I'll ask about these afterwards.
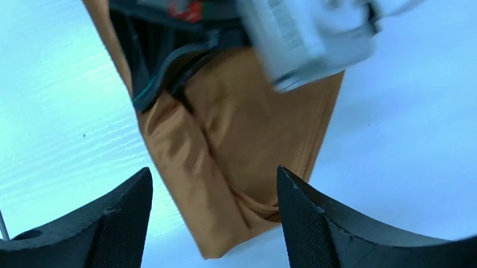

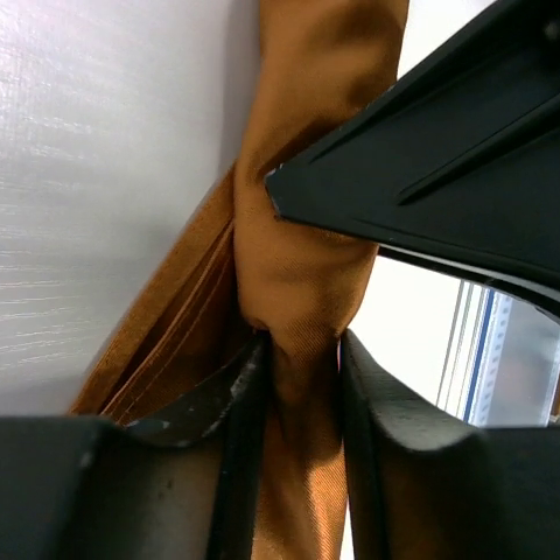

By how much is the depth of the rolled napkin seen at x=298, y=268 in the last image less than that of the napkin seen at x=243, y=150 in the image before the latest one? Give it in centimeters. 13.5 cm.
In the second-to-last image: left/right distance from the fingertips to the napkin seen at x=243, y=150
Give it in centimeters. Right: 2.5 cm.
